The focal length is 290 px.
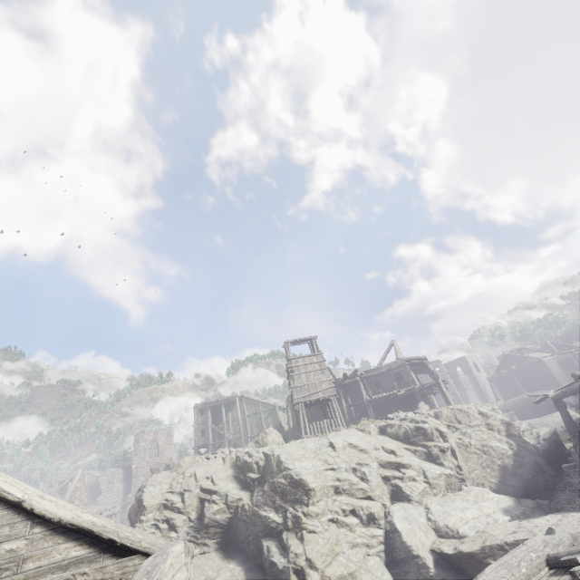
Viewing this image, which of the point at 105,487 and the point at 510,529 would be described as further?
the point at 105,487

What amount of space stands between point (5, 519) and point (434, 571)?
13.3 m

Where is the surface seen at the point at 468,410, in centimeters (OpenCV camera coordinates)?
(1199, 815, 1953)

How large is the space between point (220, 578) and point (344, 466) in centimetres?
704

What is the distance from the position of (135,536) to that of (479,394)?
79738mm

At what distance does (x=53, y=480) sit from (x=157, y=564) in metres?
81.9

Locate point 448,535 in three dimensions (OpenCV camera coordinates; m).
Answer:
(6.29, 9.75, 11.54)

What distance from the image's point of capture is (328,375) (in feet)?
83.2

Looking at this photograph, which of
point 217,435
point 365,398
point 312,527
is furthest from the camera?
point 217,435

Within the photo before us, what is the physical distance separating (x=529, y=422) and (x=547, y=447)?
1684 cm

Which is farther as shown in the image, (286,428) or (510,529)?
(286,428)

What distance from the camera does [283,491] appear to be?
13469 millimetres

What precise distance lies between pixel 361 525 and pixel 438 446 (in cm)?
662

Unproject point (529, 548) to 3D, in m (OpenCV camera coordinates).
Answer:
(5.41, 5.84, 6.54)

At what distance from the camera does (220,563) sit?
43.3ft

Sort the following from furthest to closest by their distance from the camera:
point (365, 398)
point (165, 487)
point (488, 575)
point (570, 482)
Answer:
point (365, 398), point (570, 482), point (165, 487), point (488, 575)

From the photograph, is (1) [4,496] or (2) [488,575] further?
(1) [4,496]

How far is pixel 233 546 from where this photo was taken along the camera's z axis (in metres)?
13.9

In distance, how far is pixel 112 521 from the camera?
6574mm

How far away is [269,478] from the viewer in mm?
14492

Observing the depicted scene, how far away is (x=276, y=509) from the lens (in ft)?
43.4

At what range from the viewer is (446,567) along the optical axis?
35.3 feet

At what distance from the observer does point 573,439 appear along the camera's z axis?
1384 centimetres
